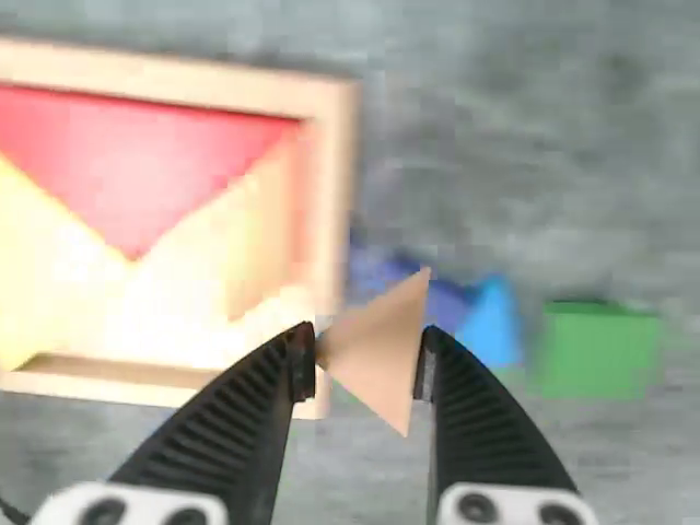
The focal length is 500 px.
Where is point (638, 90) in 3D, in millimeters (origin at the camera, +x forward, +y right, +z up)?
(135, 80, 45)

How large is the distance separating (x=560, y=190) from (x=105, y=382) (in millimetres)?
166

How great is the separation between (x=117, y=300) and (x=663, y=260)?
17.8 cm

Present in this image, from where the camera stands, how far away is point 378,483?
0.729ft

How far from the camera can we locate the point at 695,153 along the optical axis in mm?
142

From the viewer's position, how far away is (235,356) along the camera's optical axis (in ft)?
0.595

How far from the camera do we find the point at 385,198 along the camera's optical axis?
15.3cm

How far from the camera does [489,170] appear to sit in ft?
0.484

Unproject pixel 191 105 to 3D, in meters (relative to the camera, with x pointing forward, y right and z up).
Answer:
(0.132, -0.040, 0.040)

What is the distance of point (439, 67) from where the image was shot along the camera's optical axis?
134 millimetres

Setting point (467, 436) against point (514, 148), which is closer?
point (467, 436)

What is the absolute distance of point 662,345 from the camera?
17.7 centimetres

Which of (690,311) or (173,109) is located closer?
(173,109)

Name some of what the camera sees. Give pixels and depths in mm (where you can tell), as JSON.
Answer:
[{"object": "small pale orange triangle", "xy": [382, 353]}, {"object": "green square", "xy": [596, 348], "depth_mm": 168}]

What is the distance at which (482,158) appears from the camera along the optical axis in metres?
0.146

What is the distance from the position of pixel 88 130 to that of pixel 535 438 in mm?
132

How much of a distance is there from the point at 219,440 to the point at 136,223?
86 millimetres
